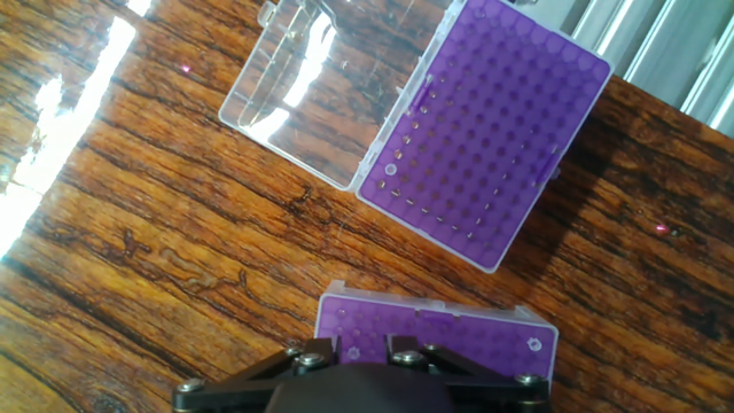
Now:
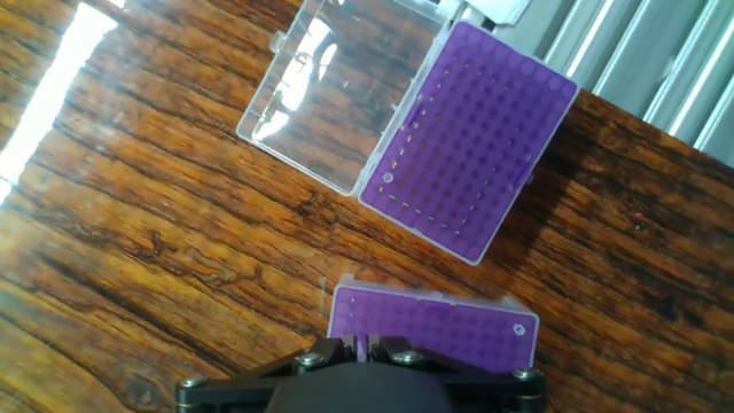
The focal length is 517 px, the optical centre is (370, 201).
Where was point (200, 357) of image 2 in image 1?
[175, 372]
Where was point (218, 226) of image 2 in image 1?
[198, 224]
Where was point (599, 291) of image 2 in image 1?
[630, 305]
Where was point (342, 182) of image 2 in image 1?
[339, 176]
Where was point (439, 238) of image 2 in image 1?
[449, 240]
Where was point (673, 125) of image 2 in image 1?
[715, 118]
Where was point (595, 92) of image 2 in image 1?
[627, 78]
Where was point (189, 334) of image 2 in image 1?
[164, 346]
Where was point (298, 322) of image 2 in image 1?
[287, 335]
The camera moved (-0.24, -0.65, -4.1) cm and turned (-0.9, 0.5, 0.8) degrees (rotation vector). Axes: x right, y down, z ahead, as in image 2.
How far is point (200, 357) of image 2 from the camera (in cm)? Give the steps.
Same point in image 1: (175, 372)
Lens distortion: small
Without the rotation = (175, 372) rotated by (0.9, -0.5, -0.8) degrees = (173, 366)
Shift in x = 173 - 200 = -27 px
Pixels from centre = 173 - 370 = -197 px
Depth = (focal length × move right - pixels from centre × move ahead) / shift = (517 × (-0.24) - (-197) × (-4.1)) / (-27) = (-124.08 - 807.7) / (-27) = -931.78 / (-27) = 34.5 cm
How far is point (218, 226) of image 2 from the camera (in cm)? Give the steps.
Same point in image 1: (198, 224)
Lens distortion: small
Without the rotation = (198, 224) rotated by (0.9, -0.5, -0.8) degrees = (193, 218)
Shift in x = 193 - 218 = -25 px
Pixels from centre = 193 - 370 = -177 px
Depth = (focal length × move right - pixels from centre × move ahead) / shift = (517 × (-0.24) - (-177) × (-4.1)) / (-25) = (-124.08 - 725.7) / (-25) = -849.78 / (-25) = 34.0 cm
